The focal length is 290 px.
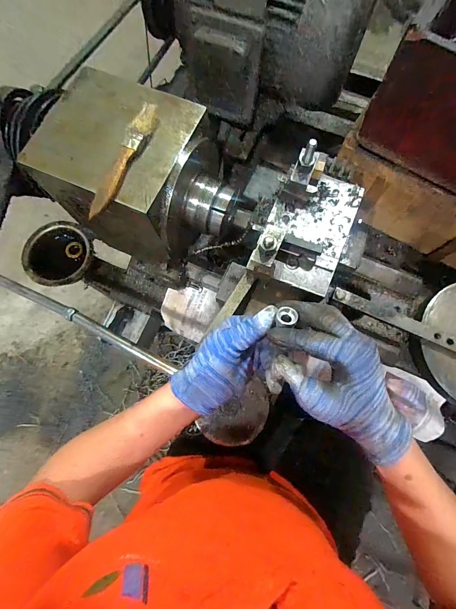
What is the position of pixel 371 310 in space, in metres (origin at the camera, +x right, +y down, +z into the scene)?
(0.205, 0.009, 0.423)

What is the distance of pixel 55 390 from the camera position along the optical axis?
1.274 m

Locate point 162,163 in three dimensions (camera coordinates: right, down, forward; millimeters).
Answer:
(-72, -157, 328)

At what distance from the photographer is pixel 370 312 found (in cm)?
42.4

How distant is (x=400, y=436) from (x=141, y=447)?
25.1 cm

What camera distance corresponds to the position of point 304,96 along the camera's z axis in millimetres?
510

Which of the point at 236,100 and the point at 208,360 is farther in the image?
the point at 236,100

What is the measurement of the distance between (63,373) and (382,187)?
4.395 ft

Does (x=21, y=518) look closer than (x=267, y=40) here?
Yes

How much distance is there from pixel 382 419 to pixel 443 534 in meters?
0.120

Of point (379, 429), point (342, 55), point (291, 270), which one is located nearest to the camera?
point (379, 429)

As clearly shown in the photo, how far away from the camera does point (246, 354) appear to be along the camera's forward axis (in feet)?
1.032

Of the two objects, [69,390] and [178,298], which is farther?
[69,390]

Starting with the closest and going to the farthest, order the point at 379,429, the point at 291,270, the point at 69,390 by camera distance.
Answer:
1. the point at 379,429
2. the point at 291,270
3. the point at 69,390

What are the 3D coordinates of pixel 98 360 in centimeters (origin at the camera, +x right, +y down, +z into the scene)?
(-56.2, 24.1, 128.1)

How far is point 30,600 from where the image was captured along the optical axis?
18.3 cm

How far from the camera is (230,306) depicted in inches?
16.20

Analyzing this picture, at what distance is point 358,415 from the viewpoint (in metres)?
0.236

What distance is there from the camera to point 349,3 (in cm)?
41.4

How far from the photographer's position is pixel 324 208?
42.0 cm

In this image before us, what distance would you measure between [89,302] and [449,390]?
1.368 metres

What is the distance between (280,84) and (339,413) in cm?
53.6

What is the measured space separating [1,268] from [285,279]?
1.192m
